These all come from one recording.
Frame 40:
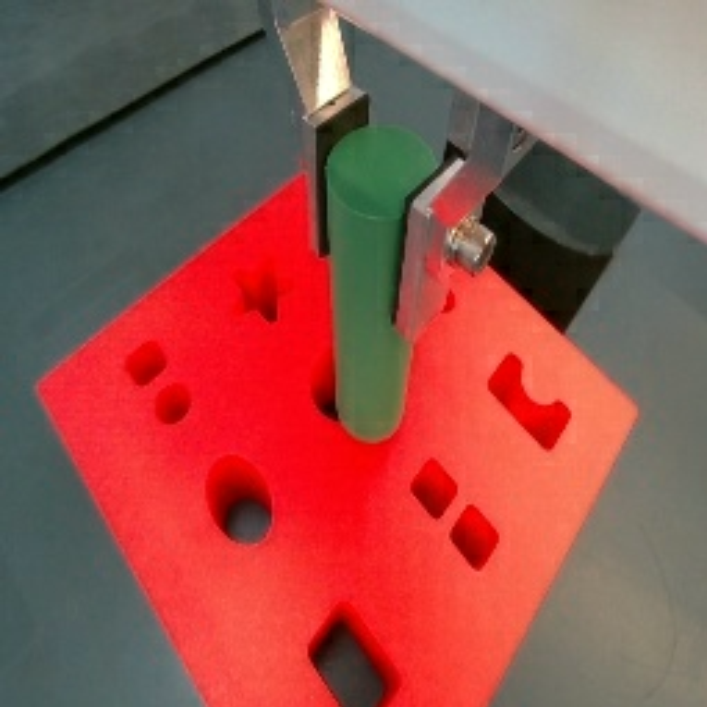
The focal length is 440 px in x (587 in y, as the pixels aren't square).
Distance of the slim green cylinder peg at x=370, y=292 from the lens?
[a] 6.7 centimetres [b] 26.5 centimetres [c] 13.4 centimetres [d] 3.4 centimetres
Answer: c
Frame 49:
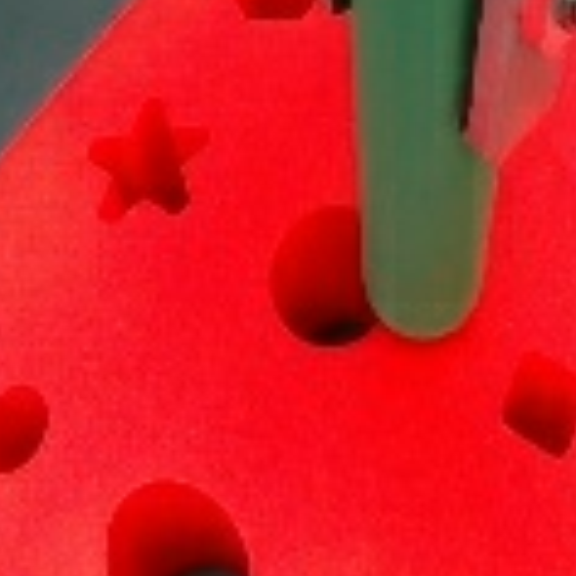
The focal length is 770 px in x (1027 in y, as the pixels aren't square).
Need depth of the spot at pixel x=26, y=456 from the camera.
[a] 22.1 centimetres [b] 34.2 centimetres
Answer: a
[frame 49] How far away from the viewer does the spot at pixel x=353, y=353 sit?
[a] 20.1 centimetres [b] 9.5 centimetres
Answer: a
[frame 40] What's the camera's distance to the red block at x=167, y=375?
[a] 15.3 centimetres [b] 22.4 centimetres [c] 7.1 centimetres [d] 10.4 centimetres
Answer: b
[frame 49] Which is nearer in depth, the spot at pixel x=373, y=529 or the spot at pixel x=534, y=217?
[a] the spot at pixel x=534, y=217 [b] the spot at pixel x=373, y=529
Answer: b
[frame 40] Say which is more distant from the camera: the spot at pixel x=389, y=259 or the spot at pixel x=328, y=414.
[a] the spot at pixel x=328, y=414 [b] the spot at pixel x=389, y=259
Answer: a
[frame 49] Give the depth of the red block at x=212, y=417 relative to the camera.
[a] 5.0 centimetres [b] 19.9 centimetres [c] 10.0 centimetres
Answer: b
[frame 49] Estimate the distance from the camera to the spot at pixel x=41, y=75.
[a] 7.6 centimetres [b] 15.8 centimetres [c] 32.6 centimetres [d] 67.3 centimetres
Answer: c
